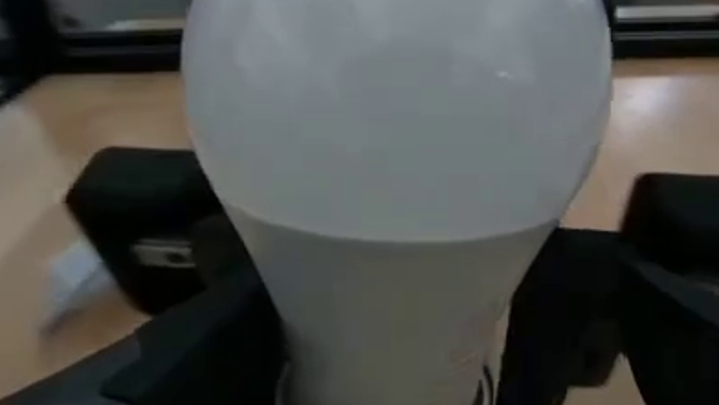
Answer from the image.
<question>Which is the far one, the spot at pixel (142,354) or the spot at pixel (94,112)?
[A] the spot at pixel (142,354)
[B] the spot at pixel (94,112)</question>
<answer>B</answer>
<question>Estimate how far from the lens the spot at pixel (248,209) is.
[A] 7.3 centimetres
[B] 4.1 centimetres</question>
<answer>A</answer>
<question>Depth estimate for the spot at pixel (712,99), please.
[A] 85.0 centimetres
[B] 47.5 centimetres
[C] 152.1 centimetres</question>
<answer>B</answer>
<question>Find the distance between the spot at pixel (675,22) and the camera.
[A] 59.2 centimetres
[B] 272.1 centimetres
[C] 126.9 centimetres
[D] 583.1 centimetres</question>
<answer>A</answer>
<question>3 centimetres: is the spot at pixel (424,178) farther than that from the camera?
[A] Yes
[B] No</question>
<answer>A</answer>
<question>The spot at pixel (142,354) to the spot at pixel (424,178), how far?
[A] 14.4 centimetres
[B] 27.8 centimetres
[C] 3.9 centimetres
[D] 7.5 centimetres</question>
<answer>C</answer>
